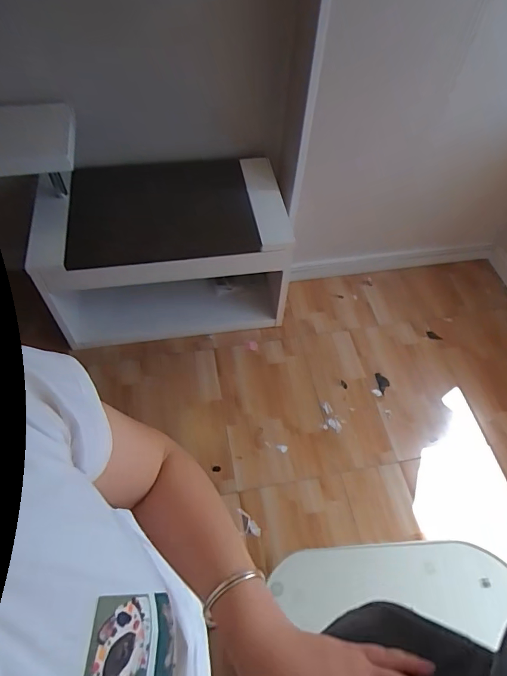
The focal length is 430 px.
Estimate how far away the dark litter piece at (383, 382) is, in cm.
164.5
